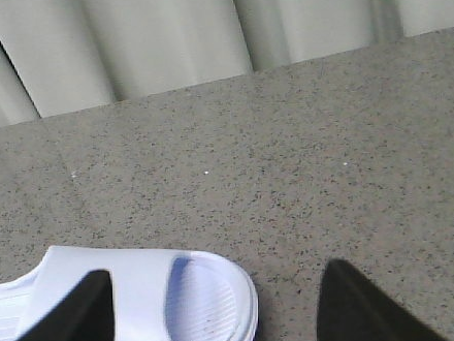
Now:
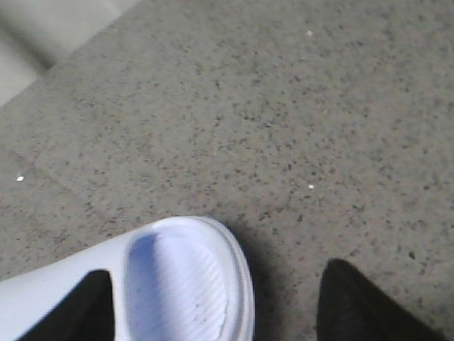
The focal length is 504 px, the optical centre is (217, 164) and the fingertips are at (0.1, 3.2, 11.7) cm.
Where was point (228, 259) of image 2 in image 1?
[245, 296]
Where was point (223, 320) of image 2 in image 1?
[230, 334]
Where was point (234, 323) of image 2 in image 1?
[239, 339]
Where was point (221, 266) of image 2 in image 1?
[237, 299]
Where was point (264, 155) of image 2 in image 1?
[285, 237]
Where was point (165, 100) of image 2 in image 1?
[216, 165]
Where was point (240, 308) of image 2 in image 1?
[246, 331]
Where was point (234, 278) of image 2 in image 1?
[247, 310]
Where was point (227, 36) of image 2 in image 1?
[281, 139]
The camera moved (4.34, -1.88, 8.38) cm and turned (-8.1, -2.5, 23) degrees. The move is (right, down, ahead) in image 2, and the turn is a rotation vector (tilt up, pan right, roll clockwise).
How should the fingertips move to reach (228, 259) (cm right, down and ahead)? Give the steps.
In image 1: (245, 296)
Lens distortion: small
Without the rotation = (245, 296) rotated by (8.1, 2.5, -23) degrees = (300, 199)
Disparity in x = 300 − 228 = 72 px
Pixels from centre = 300 − 217 = 83 px
Depth = (focal length × move right − pixels from centre × move ahead) / disparity = (504 × 4.34 − 83 × 8.38) / 72 = (2187.36 − 695.54) / 72 = 1491.82 / 72 = 20.7 cm
Right of the camera = (x − centre x) × depth / focal length = (228 − 217) × 20.7 / 504 = 0.5 cm
Down from the camera = (y − centre y) × depth / focal length = (259 − 164) × 20.7 / 504 = 3.9 cm
From the fingertips = (right, down, depth) − fingertips = (0.5, 3.9, 20.7) − (0.1, 3.2, 11.7) = (0.4, 0.7, 9.0) cm
Between the fingers? no
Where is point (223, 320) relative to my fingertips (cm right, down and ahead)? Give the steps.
In image 1: (230, 334)
Lens distortion: small
Without the rotation = (230, 334) rotated by (8.1, 2.5, -23) degrees = (300, 238)
Disparity in y = 238 − 320 = -82 px
Pixels from centre = 238 − 164 = 74 px
Depth = (focal length × move down − pixels from centre × move ahead) / disparity = (504 × (-1.88) − 74 × 8.38) / (-82) = (-947.52 − 620.12) / (-82) = -1567.64 / (-82) = 19.1 cm
Right of the camera = (x − centre x) × depth / focal length = (223 − 217) × 19.1 / 504 = 0.2 cm
Down from the camera = (y − centre y) × depth / focal length = (320 − 164) × 19.1 / 504 = 5.9 cm
From the fingertips = (right, down, depth) − fingertips = (0.2, 5.9, 19.1) − (0.1, 3.2, 11.7) = (0.1, 2.7, 7.4) cm
Between the fingers? no
